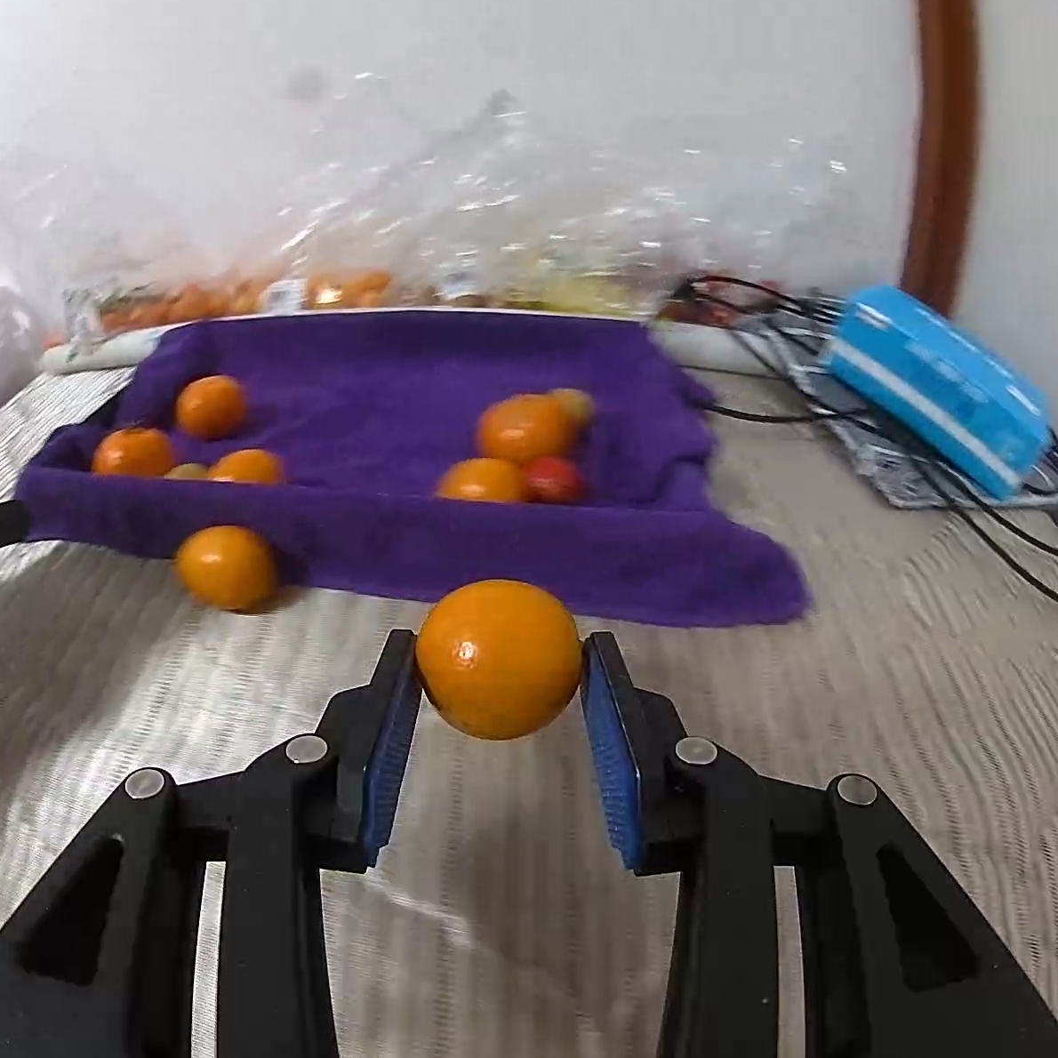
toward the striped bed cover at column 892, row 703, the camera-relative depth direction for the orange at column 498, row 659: farther
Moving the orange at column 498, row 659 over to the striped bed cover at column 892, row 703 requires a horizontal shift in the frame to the right.
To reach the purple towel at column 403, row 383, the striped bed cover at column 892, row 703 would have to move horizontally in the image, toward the left.
